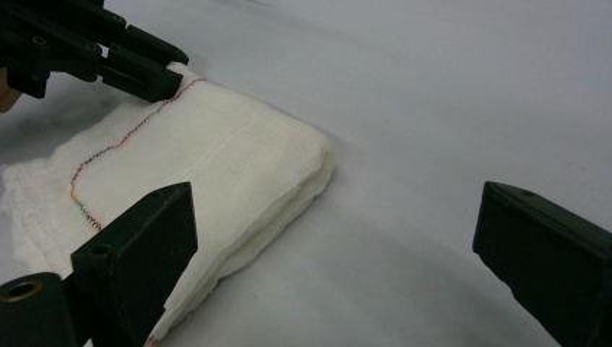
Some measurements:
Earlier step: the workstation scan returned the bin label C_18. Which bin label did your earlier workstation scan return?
C_18

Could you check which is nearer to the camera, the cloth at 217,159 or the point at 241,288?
the point at 241,288

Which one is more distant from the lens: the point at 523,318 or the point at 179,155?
the point at 179,155

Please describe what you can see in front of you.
A folded white cloth with a wavy line of multicoloured stitching lies on a pale, plain surface. Two dark gripper jaws show at the lower left and right edges, and another dark gripper reaches in from the upper left and touches the cloth.

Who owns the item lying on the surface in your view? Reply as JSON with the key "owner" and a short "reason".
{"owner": null, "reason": "The photo can't show who owns it, so I can't tell."}

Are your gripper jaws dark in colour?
Yes, they are dark.

